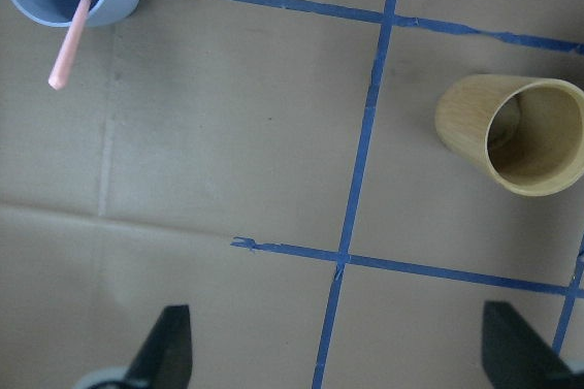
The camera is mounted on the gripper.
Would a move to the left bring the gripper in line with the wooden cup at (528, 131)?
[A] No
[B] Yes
[A]
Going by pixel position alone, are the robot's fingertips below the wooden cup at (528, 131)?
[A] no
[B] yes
[B]
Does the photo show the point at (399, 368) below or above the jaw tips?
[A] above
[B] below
[B]
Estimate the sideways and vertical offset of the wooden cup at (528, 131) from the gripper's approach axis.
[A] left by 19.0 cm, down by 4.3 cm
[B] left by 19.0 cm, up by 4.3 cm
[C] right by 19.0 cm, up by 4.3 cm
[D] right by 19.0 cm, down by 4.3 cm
[C]
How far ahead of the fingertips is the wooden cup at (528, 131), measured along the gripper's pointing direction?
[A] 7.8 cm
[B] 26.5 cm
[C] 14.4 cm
[B]
